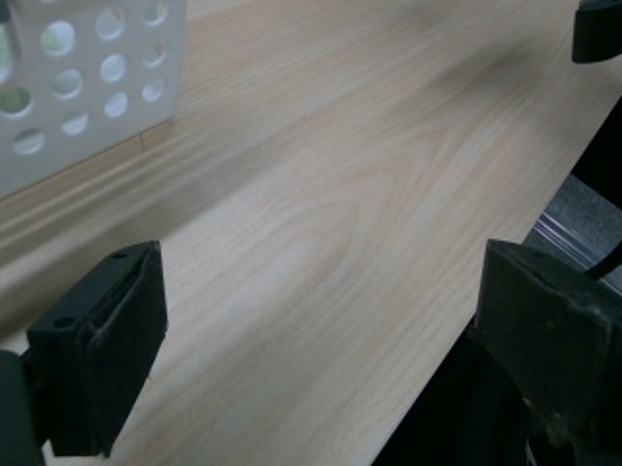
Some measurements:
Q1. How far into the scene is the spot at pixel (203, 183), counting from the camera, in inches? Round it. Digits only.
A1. 6

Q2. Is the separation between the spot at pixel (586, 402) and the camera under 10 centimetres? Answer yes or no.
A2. yes

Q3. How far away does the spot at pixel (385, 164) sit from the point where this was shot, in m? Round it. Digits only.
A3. 0.20

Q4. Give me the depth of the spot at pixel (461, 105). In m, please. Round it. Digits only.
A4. 0.24

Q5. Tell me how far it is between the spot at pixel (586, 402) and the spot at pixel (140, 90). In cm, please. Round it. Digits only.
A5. 15

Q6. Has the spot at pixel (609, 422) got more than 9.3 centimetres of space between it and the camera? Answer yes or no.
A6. no

